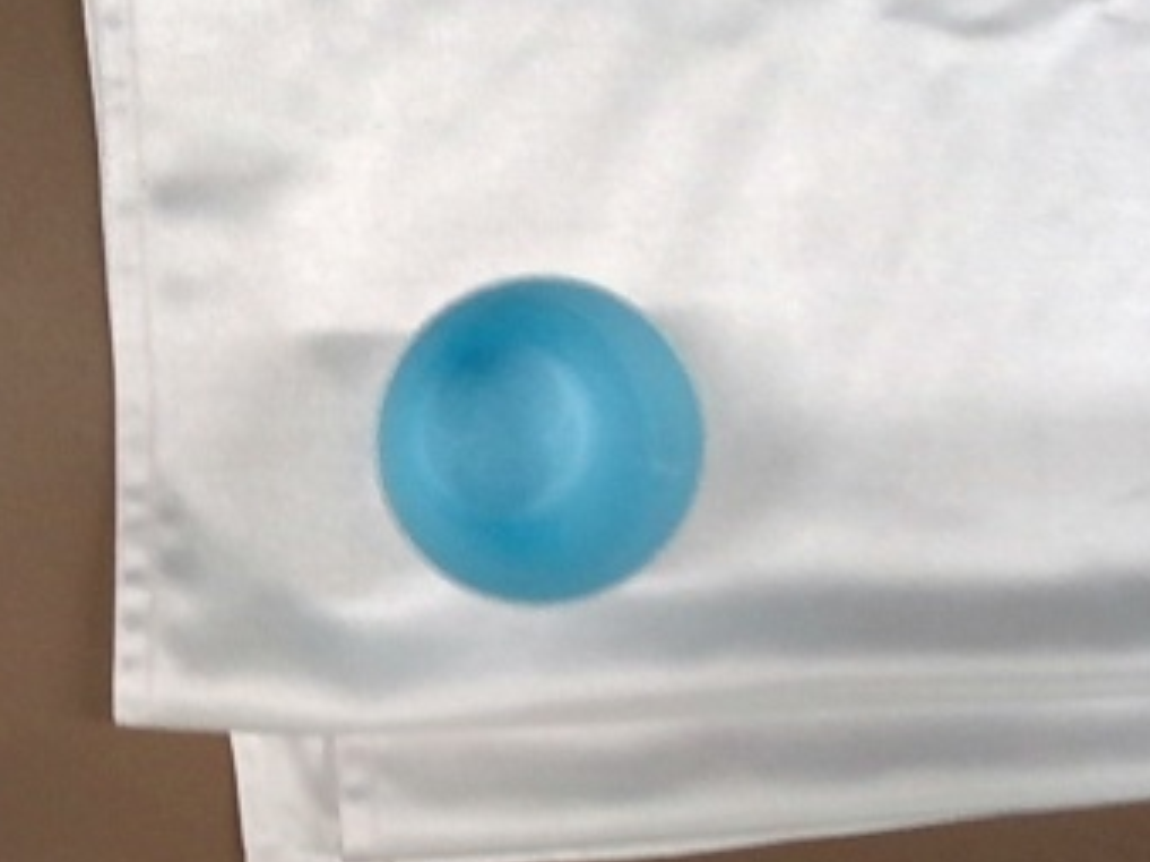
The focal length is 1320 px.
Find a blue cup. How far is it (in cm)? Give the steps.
Position in the image: (541, 425)
Opposite edges: (381, 441), (700, 441)
Apparent size = 700 - 381 = 319 px
True size ≈ 8.4 cm
Distance from the camera = focal length * true size / apparent size = 1320 * 8.4 / 319 = 34.8 cm
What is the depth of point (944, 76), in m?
0.375
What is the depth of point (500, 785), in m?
0.385
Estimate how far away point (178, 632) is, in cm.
37.6
